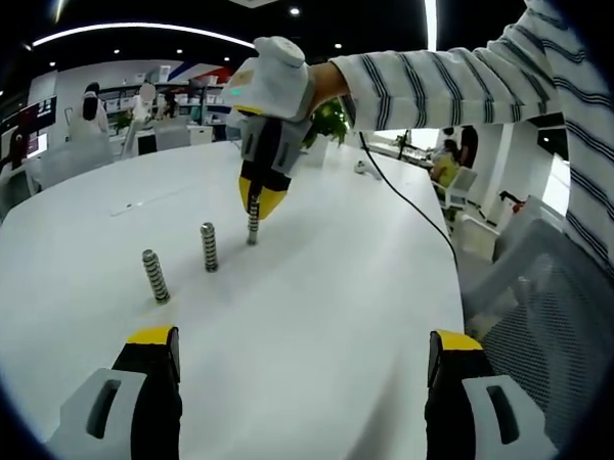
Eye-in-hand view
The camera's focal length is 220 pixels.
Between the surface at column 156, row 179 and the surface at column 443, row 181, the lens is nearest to the surface at column 156, row 179.
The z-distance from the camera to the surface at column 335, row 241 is 33.5 cm.
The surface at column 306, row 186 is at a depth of 56.6 cm.
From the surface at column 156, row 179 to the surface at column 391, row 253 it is 60.7 cm.
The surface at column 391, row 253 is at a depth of 33.0 cm.
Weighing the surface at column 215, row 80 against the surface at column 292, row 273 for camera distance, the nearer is the surface at column 292, row 273.
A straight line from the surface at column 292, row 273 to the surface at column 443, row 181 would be 258.8 cm long.
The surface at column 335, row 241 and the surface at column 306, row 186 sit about 27.1 cm from each other.
